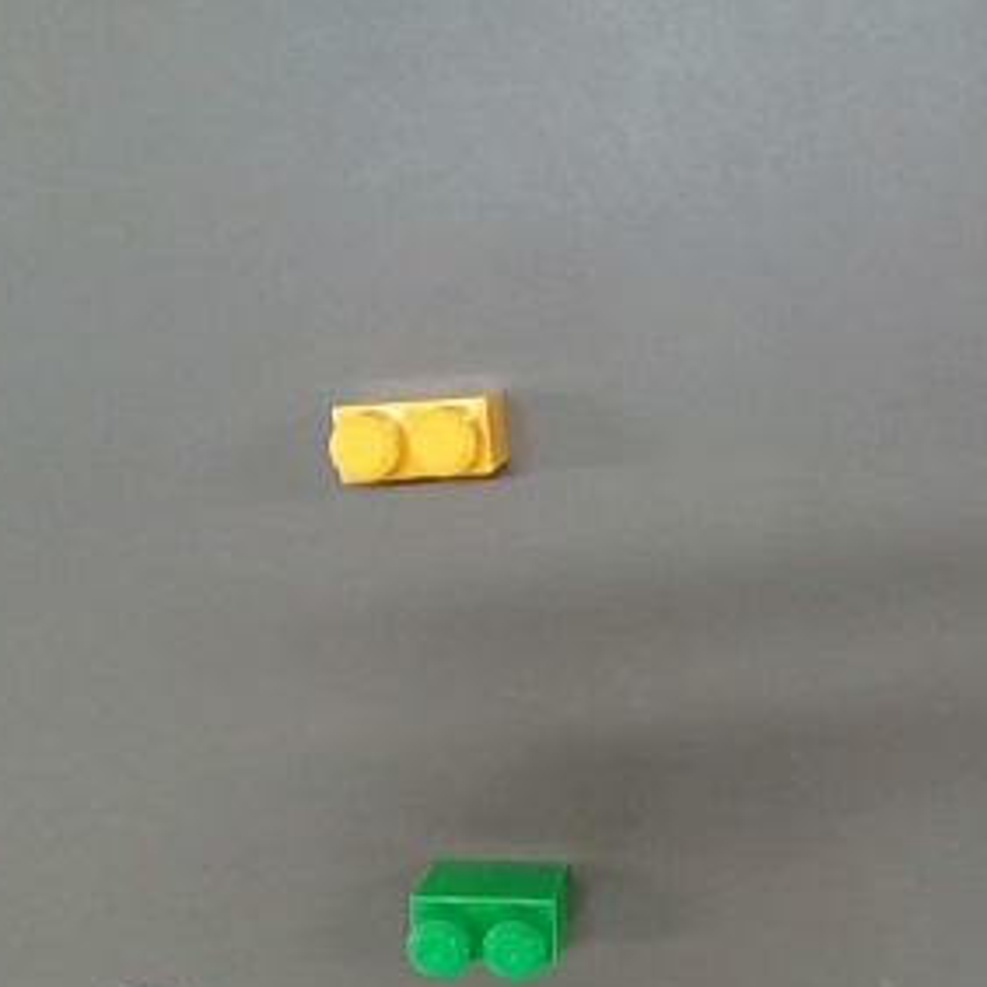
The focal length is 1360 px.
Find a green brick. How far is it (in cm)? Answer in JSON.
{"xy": [488, 918], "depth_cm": 57.6}
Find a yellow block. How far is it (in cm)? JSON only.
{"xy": [418, 439], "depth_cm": 53.5}
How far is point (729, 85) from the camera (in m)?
0.55
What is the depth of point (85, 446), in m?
0.58
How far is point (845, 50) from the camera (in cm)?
54.5
